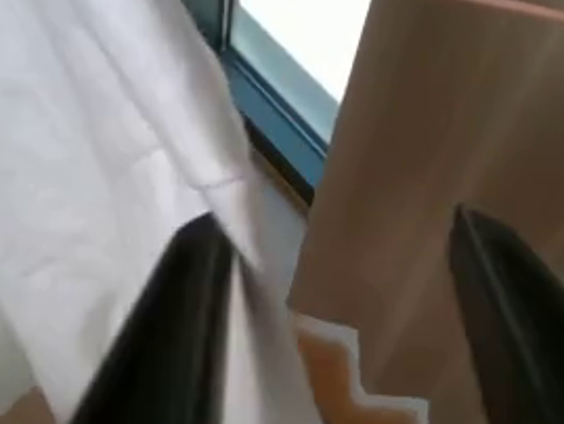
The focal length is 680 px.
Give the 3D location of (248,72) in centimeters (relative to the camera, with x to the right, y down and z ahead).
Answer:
(-7.6, -31.6, 157.8)

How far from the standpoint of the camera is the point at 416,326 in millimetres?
974

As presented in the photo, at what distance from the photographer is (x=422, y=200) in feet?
2.698

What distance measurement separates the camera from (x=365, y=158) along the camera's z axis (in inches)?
34.47

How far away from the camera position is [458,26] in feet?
2.209

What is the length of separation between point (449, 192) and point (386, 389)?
1.749 ft

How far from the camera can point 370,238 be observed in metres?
1.002

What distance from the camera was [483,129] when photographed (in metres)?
0.666

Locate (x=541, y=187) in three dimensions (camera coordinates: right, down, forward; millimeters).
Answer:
(266, -24, 692)

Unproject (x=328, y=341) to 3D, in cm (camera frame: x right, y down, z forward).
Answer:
(8.5, 23.9, 124.1)

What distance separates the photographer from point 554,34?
0.562 metres

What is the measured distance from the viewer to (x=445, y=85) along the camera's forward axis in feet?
2.345

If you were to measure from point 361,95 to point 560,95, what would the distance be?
0.841ft

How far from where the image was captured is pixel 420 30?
0.701 metres
